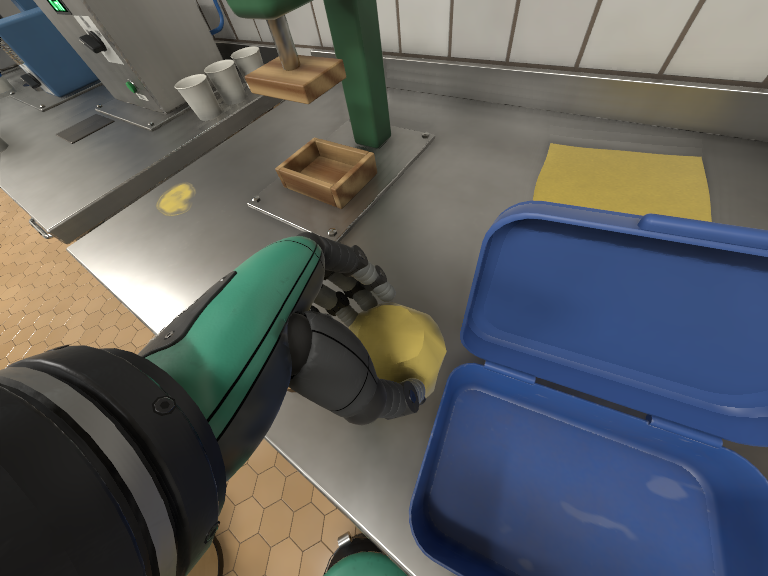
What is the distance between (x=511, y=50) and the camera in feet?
1.65

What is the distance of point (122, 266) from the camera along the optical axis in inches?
17.52

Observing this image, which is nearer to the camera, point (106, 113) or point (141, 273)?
point (141, 273)

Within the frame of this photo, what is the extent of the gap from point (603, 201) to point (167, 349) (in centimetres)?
49.0

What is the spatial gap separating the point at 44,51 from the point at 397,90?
1.14 metres

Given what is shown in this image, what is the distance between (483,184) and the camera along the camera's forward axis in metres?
0.44

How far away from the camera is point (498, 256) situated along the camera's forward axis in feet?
0.68

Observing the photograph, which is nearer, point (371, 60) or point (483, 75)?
point (371, 60)

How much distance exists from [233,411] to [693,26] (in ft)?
2.18

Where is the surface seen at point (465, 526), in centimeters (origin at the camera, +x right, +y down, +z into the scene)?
(6.3, 18.4, 21.8)

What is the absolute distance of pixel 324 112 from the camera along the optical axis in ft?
2.12

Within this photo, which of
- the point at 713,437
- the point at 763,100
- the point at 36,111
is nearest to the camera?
the point at 713,437

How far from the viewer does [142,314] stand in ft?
1.26

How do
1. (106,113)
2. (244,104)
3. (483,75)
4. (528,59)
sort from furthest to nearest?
(106,113), (244,104), (483,75), (528,59)

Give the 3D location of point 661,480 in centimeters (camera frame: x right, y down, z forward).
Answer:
(21.4, 14.8, 21.7)

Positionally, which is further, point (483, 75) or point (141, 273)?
point (483, 75)

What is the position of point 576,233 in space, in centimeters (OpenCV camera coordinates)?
(11.9, -3.4, 17.5)

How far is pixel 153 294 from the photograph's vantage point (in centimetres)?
40.3

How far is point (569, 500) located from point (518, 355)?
0.11 m

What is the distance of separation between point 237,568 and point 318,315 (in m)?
1.25

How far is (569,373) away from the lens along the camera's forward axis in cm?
23.0

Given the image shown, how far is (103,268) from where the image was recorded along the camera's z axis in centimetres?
44.8

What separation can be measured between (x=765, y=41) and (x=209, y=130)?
96.2 centimetres
